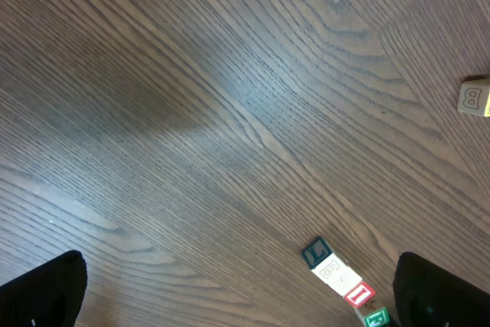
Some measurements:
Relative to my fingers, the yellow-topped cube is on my right.
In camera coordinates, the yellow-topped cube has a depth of 11 inches.
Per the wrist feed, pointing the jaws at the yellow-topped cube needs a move up.
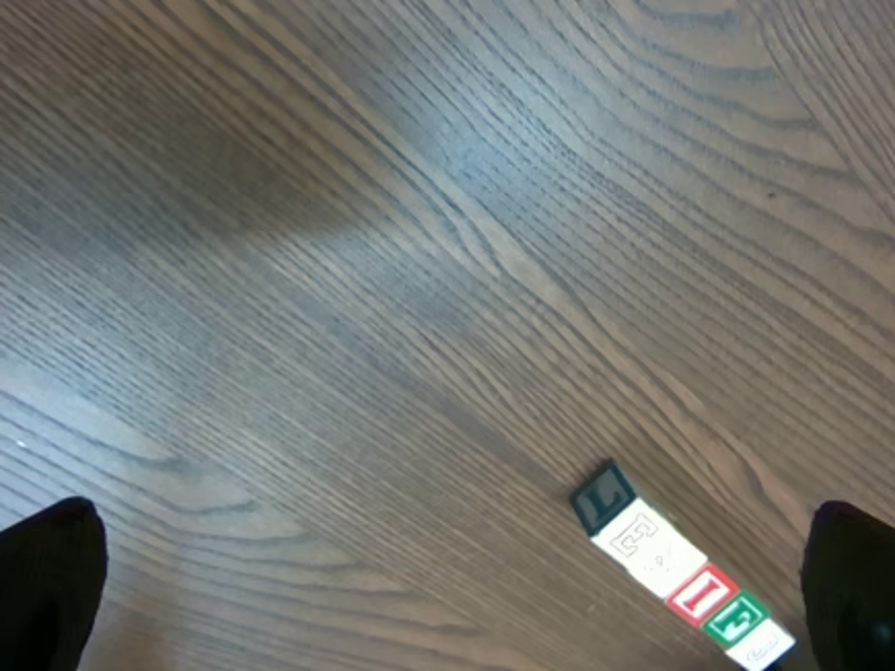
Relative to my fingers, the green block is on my right.
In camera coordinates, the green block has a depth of 13 inches.
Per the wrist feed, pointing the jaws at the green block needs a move down.
